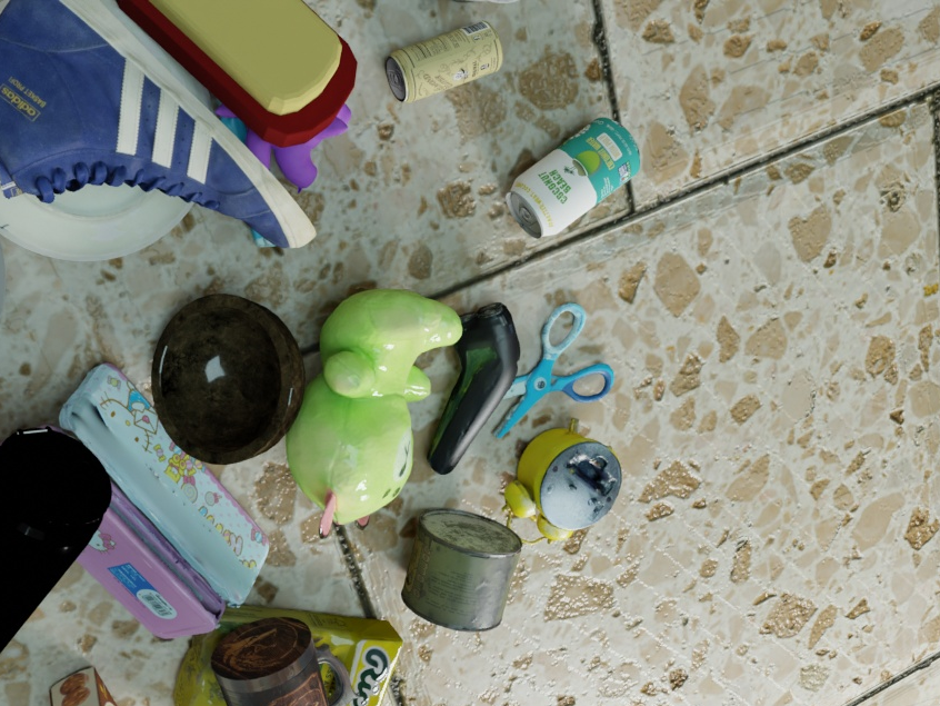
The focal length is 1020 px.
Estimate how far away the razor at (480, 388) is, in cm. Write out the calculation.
Edges: (493, 303), (450, 472)
True span across the view ≈ 14.5 cm
Apparent span = sqrt((493 - 450)^2 + (472 - 303)^2) = 174 px
Depth = focal length * true span / apparent span = 1020 * 14.5 / 174 = 85.0 cm
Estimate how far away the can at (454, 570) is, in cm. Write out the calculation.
Edges: (475, 513), (444, 626)
True span across the view ≈ 10.0 cm
Apparent span = sqrt((475 - 444)^2 + (626 - 513)^2) = 117 px
Depth = focal length * true span / apparent span = 1020 * 10.0 / 117 = 87.2 cm
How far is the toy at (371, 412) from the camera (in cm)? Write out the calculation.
Edges: (409, 290), (319, 534)
True span across the view ≈ 19.8 cm
Apparent span = sqrt((409 - 319)^2 + (534 - 290)^2) = 260 px
Depth = focal length * true span / apparent span = 1020 * 19.8 / 260 = 77.7 cm
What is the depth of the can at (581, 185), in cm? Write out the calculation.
Edges: (516, 222), (632, 136)
True span across the view ≈ 11.4 cm
Apparent span = sqrt((632 - 516)^2 + (222 - 136)^2) = 144 px
Depth = focal length * true span / apparent span = 1020 * 11.4 / 144 = 80.8 cm
